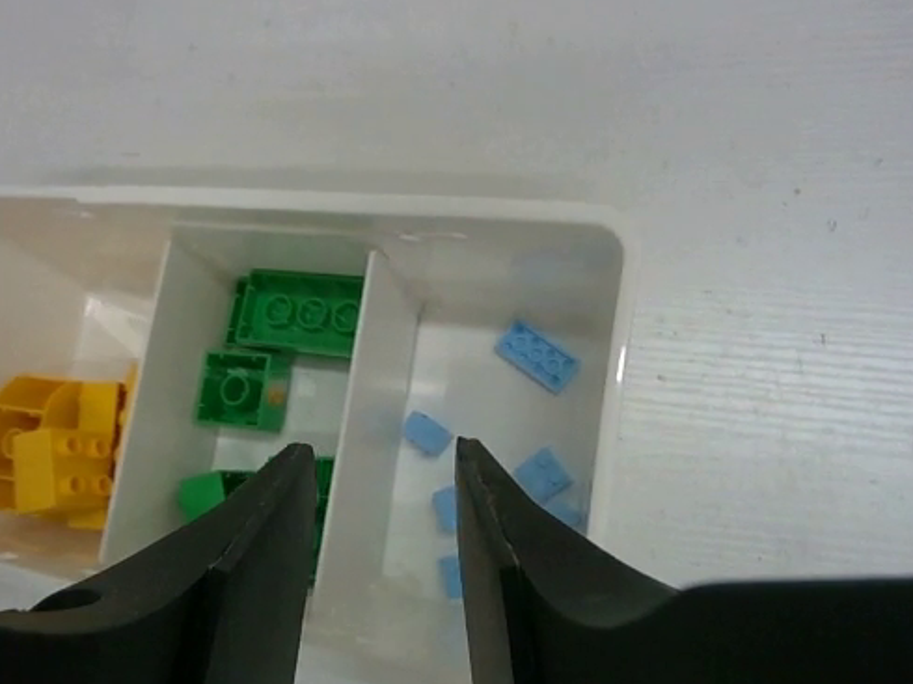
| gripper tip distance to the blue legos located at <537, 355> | 16 cm |
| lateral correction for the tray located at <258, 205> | Left: 4 cm |
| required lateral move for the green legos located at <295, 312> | Left |
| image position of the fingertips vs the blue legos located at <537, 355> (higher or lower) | Lower |
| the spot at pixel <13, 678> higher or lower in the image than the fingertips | Lower |
